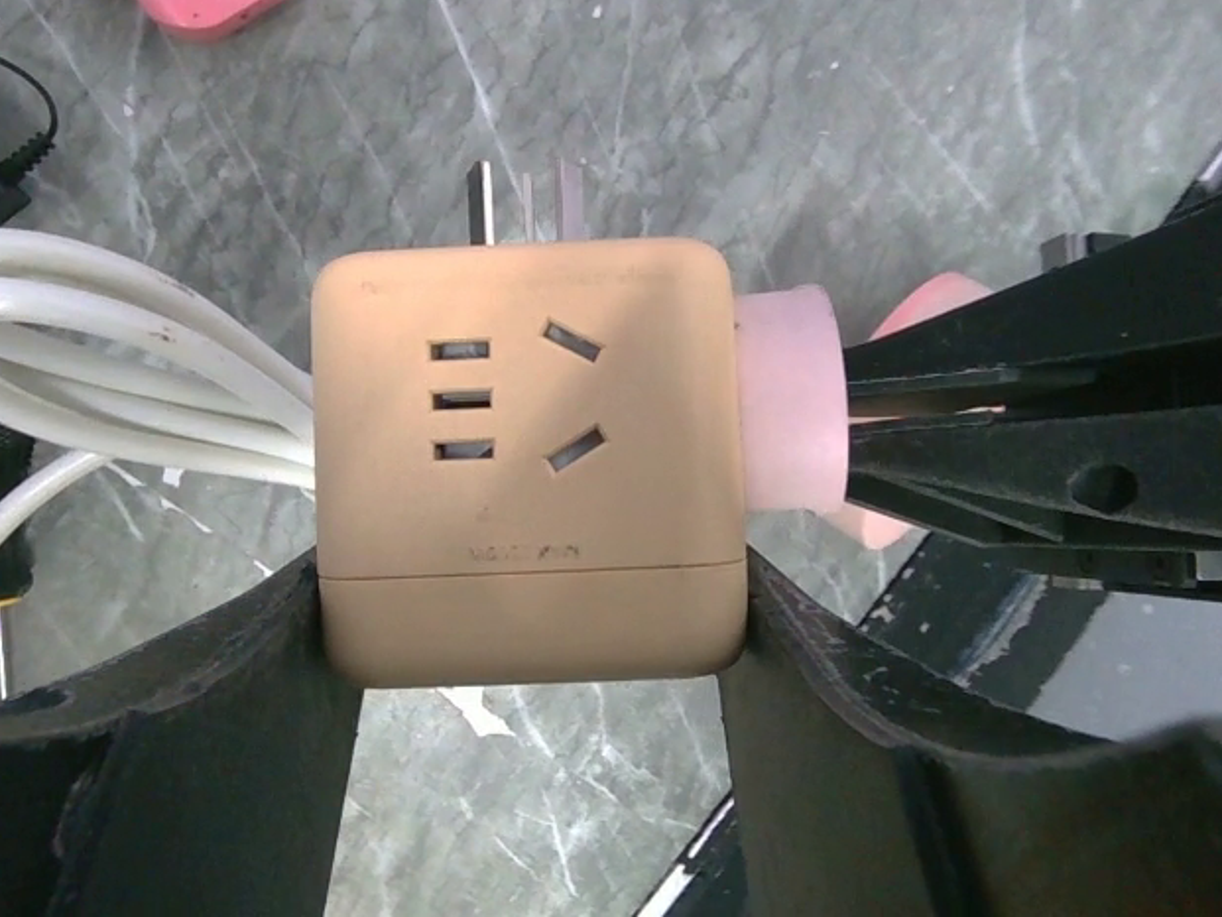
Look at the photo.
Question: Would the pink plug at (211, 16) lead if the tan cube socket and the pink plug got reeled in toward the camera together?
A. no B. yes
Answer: A. no

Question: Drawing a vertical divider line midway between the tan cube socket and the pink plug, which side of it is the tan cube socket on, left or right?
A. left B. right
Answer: B. right

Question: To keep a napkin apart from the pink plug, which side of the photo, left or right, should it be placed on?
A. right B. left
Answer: A. right

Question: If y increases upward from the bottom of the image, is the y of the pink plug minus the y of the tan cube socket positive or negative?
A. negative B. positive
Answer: B. positive

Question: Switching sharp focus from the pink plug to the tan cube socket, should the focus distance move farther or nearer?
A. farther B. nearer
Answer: B. nearer

